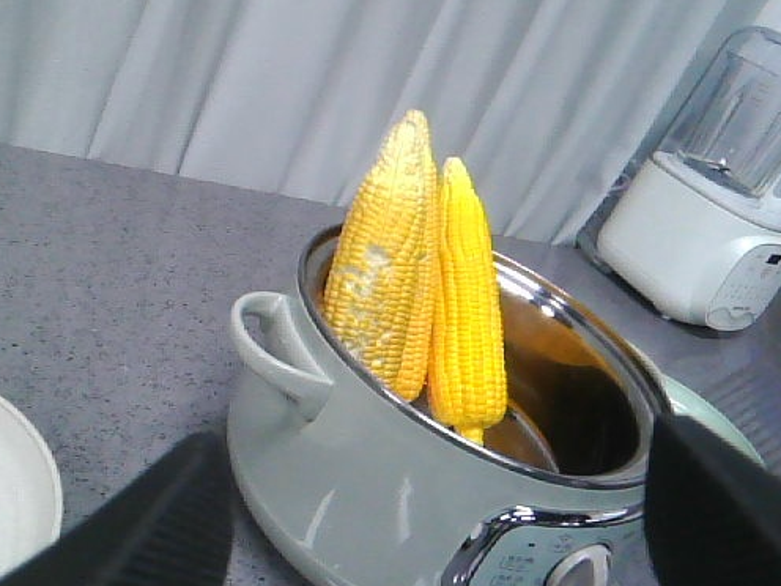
How far the fingers are from the cream plate @ x=3, y=473?
Answer:
0.330 m, roughly.
